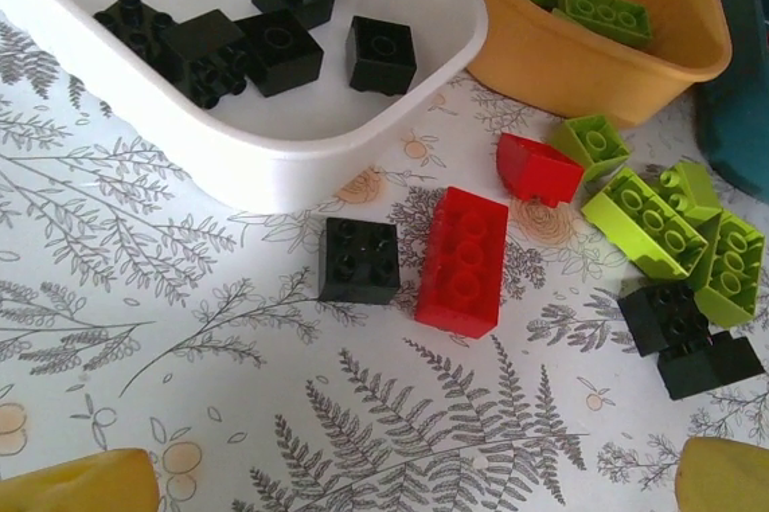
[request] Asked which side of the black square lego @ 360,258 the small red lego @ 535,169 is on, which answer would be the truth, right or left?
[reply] right
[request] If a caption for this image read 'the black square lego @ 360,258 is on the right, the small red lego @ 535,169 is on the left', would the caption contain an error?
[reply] yes
